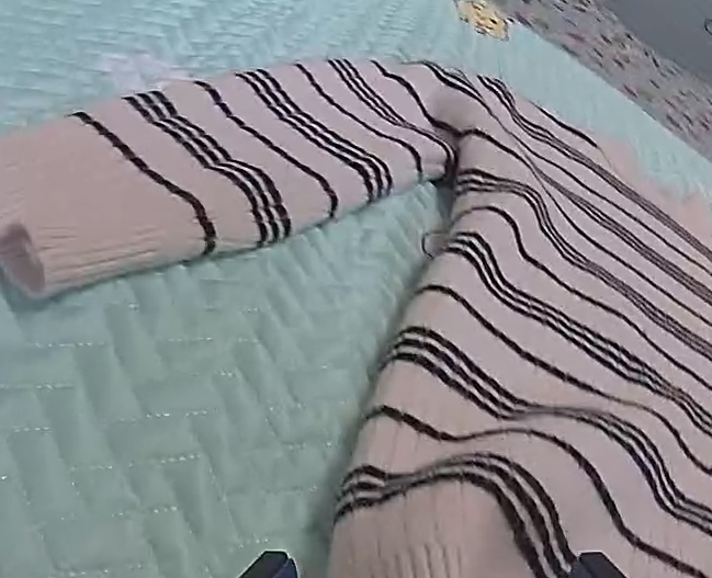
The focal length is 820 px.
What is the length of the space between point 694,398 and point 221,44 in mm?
333

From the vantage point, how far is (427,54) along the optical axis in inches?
25.30

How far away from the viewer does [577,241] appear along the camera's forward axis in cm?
48.2

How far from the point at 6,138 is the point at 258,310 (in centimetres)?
11.4

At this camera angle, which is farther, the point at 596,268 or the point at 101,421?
the point at 596,268

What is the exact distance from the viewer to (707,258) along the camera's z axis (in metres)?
0.612

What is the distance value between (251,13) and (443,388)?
32.6 centimetres

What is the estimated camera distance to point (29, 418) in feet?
0.691

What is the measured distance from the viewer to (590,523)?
0.268 meters

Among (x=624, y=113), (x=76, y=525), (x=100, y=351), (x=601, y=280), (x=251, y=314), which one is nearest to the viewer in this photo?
(x=76, y=525)

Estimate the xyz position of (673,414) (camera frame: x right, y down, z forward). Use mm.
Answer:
(158, 61, 381)

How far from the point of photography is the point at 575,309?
40.8cm

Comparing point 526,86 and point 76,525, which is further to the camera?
point 526,86

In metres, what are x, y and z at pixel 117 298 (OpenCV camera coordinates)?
(-0.079, 0.002, 0.263)

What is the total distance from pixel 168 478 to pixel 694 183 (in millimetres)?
786

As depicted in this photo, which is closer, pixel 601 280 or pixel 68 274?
pixel 68 274

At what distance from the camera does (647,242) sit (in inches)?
21.92

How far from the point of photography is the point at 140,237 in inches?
10.87

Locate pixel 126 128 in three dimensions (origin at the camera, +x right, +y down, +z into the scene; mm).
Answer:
(-93, -65, 317)

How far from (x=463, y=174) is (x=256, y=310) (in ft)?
0.671

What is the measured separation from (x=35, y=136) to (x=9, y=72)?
0.240 feet

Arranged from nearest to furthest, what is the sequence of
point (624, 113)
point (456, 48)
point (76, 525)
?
point (76, 525) → point (456, 48) → point (624, 113)

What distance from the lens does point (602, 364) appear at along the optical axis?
0.380 meters
